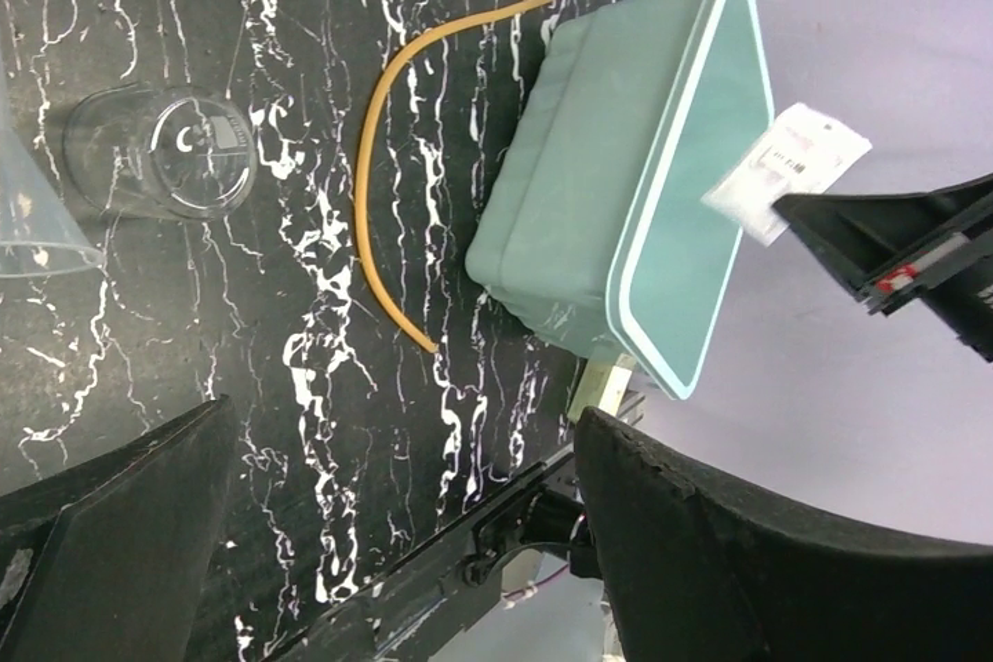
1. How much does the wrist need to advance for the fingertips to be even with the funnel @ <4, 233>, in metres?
About 0.091 m.
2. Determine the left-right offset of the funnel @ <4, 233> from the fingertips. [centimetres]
Close to 15.1 cm to the left.
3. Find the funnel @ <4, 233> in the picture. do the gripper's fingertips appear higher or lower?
The gripper's fingertips are lower in the picture.
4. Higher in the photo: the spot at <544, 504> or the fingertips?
In the photo, the fingertips appear higher than the spot at <544, 504>.
